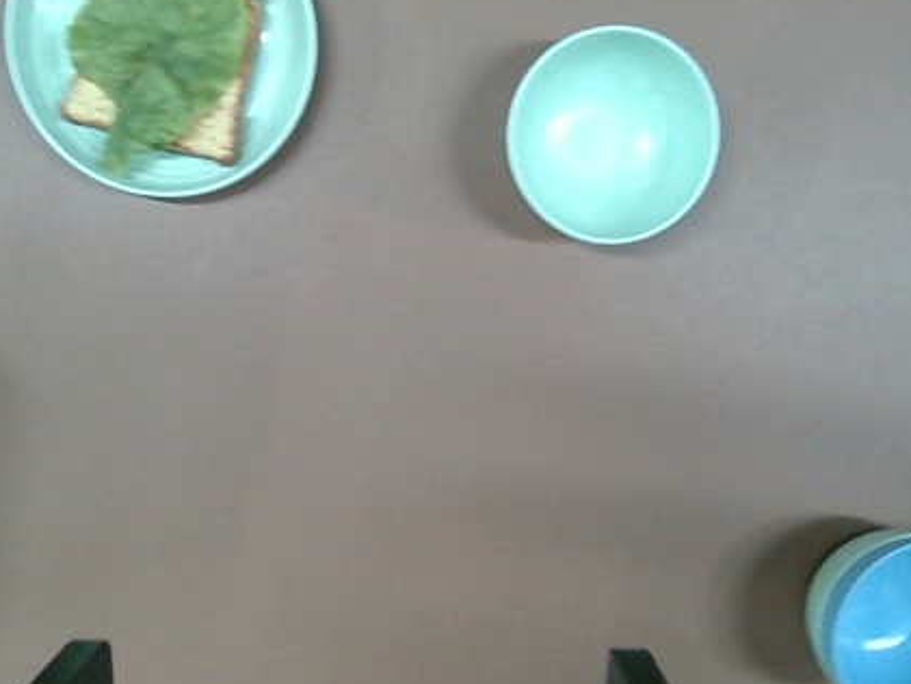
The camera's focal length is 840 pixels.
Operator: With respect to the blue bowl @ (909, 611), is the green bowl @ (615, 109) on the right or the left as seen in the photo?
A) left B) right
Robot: A)
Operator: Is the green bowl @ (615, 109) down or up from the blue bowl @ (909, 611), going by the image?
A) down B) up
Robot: B)
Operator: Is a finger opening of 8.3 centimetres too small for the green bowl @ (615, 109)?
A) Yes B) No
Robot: A)
